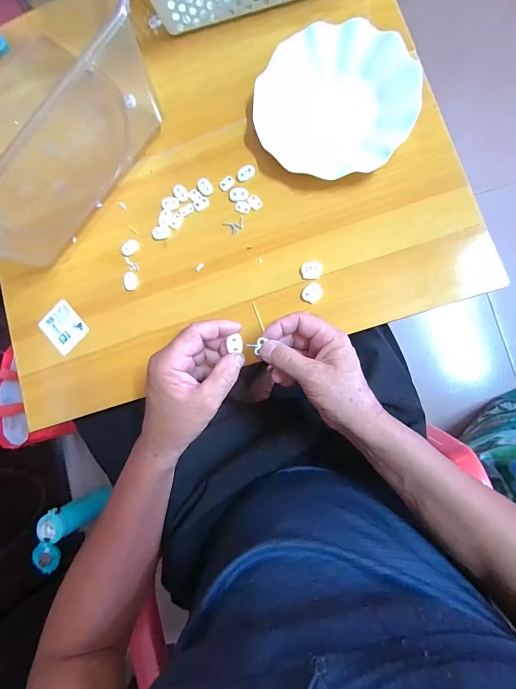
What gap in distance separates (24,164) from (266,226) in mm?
335

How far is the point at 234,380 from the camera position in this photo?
0.320 metres

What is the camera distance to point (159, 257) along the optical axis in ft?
1.425

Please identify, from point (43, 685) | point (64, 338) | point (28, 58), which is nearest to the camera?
point (43, 685)

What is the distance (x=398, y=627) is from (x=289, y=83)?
1.756 ft

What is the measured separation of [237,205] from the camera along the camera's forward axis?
42.0 centimetres

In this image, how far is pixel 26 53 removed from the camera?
50.0 centimetres

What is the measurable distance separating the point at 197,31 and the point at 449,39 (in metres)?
1.379

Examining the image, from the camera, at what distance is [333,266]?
395 millimetres

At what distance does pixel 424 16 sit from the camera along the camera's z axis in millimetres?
1262

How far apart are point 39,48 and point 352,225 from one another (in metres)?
0.531

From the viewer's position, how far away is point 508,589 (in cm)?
28.8

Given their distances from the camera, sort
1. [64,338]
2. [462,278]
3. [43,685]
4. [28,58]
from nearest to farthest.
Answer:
1. [43,685]
2. [462,278]
3. [64,338]
4. [28,58]

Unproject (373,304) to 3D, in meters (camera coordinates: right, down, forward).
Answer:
(0.132, -0.045, 0.389)

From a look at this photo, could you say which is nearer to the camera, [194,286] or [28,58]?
[194,286]

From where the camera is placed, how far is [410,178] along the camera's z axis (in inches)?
15.49

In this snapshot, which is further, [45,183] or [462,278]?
[45,183]

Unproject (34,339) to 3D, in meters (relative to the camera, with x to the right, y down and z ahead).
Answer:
(-0.298, -0.007, 0.455)

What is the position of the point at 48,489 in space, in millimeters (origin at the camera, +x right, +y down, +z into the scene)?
(-518, 359, 844)

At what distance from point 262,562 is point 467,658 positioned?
16.1 centimetres

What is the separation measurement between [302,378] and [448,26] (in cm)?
166.4

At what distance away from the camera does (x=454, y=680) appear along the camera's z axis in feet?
0.578

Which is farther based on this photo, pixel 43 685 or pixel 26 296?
pixel 26 296
